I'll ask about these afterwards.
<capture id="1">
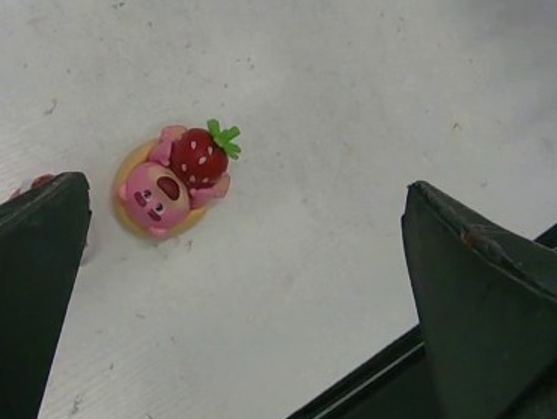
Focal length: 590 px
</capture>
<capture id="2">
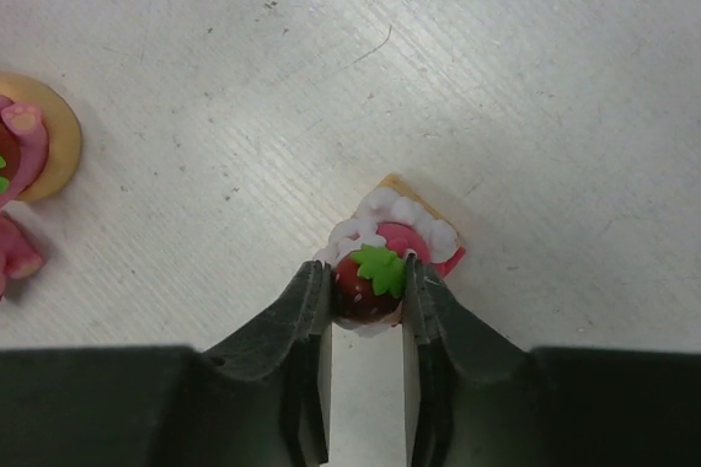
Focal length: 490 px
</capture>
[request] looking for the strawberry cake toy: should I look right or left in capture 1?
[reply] Left
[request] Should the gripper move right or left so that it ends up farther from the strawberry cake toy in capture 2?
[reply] Right
